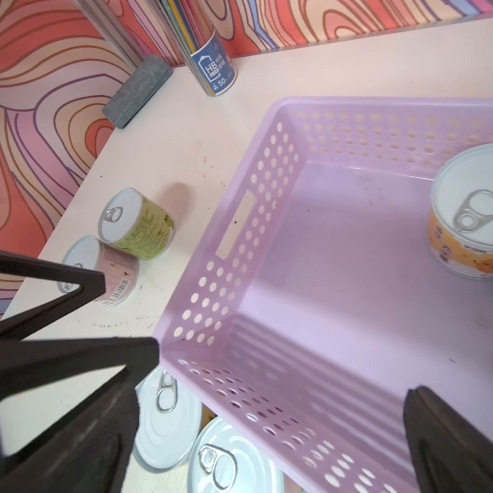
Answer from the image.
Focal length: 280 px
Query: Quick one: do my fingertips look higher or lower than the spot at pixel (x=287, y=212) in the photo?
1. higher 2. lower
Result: 2. lower
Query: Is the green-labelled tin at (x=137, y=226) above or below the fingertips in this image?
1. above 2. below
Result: 1. above
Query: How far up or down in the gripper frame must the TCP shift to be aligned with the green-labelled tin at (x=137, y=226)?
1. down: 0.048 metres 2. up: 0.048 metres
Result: 1. down: 0.048 metres
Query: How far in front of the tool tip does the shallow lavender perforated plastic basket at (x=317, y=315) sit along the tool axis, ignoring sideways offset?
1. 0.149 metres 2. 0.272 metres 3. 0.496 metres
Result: 1. 0.149 metres
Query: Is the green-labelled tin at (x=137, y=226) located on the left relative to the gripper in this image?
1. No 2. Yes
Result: 2. Yes
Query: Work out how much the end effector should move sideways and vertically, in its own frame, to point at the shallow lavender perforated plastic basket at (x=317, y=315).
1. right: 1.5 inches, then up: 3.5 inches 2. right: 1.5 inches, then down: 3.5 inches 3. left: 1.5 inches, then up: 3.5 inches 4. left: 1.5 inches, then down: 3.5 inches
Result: 2. right: 1.5 inches, then down: 3.5 inches
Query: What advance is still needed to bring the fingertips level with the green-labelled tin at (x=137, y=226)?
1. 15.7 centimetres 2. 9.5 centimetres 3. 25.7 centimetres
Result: 3. 25.7 centimetres
